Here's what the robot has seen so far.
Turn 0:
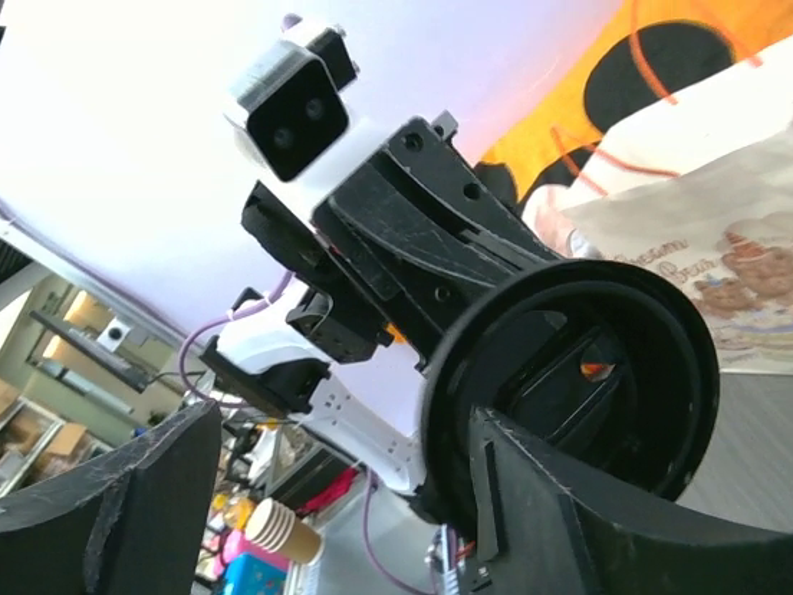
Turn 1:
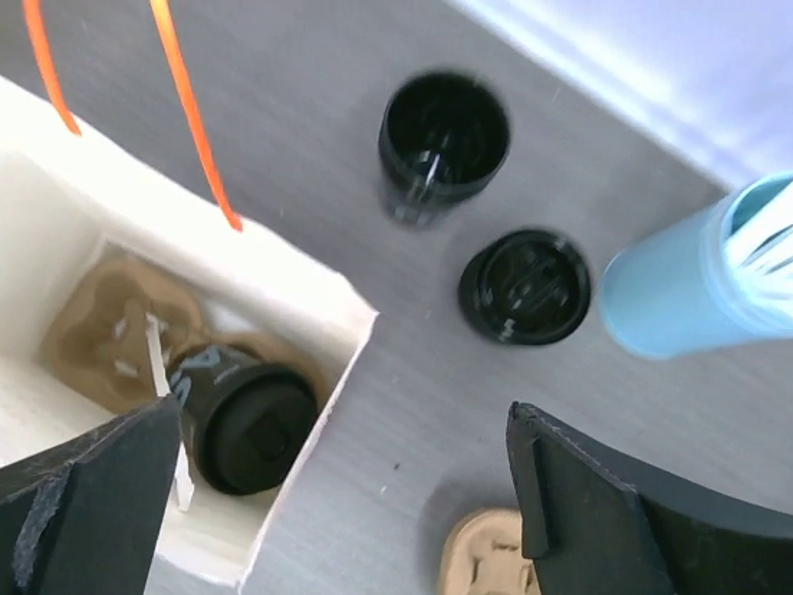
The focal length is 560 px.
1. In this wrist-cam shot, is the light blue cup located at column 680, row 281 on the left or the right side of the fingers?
Right.
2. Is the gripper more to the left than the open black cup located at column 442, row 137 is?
Yes.
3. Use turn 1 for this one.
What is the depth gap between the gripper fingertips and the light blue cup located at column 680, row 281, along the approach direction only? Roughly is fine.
21 centimetres.
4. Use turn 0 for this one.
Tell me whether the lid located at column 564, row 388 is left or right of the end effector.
Right.
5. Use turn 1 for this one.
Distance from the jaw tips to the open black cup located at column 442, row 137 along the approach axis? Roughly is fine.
33 centimetres.
